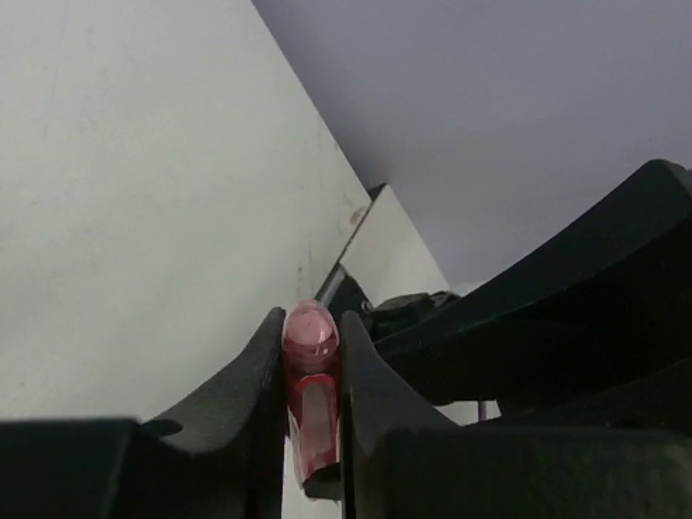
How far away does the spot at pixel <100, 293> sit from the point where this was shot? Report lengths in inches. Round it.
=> That's 14 in.
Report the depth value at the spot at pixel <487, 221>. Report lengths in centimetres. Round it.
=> Somewhere near 72 cm.
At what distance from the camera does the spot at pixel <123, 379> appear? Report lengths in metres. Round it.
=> Maybe 0.35 m.
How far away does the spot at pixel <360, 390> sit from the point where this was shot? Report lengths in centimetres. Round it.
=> Roughly 9 cm.
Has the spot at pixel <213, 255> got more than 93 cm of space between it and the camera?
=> no
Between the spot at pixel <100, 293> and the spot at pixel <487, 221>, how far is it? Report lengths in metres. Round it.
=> Roughly 0.51 m.
